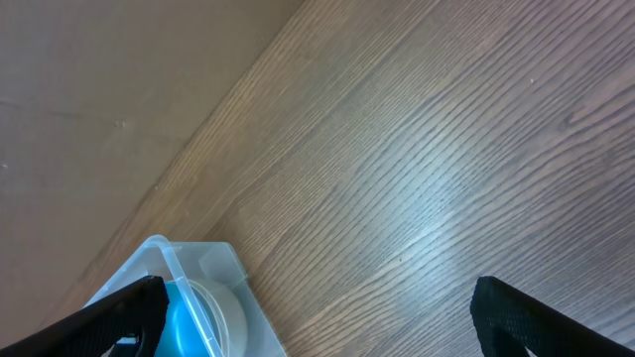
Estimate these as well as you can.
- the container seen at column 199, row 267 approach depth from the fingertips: 315mm
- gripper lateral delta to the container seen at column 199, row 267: left: 177mm
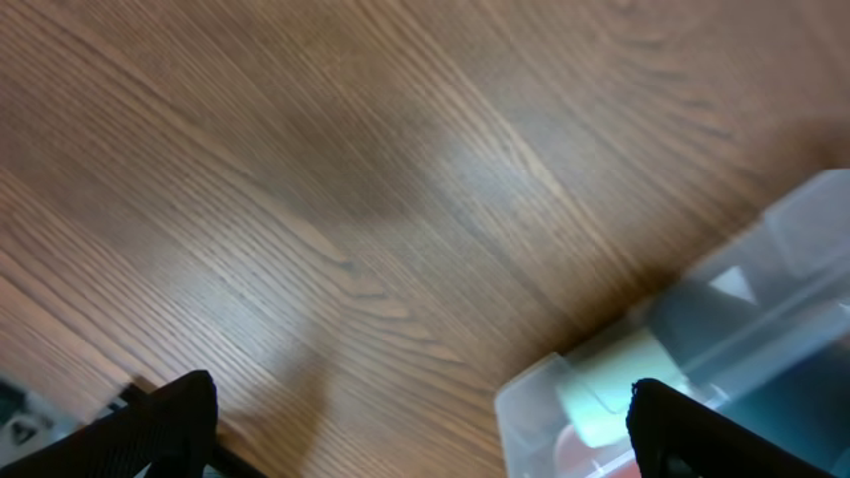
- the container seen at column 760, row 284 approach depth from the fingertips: 244mm
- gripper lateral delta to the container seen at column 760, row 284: right: 287mm
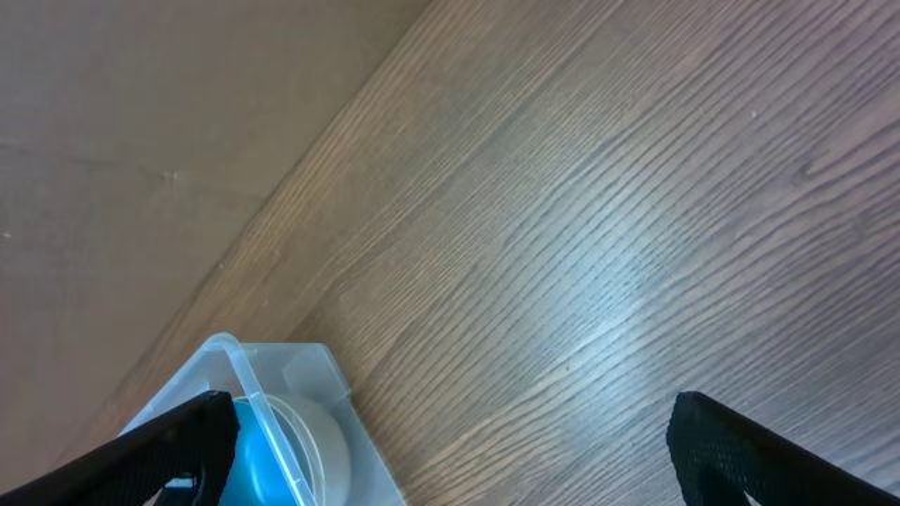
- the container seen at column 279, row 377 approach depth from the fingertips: 307mm
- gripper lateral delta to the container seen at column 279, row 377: left: 178mm
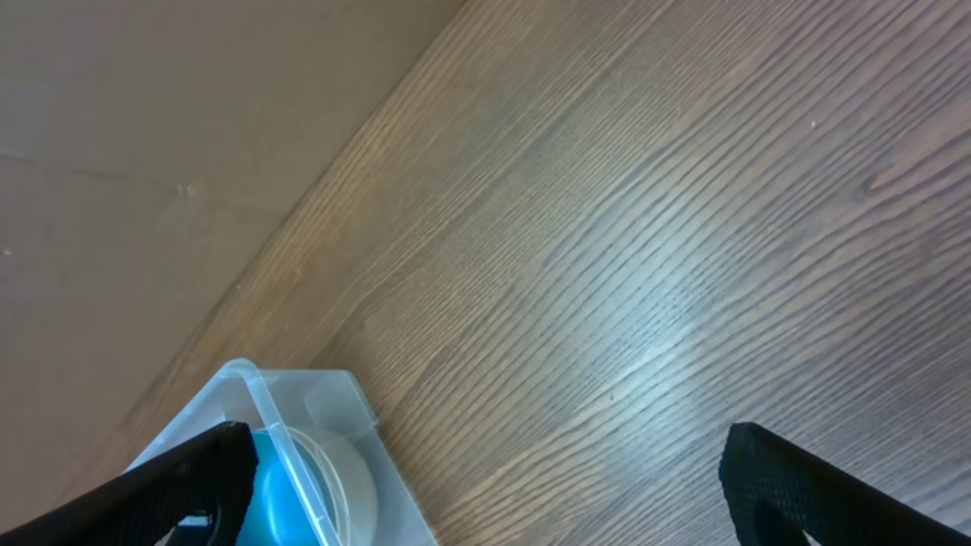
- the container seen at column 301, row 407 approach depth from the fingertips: 302mm
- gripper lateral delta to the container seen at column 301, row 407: left: 175mm
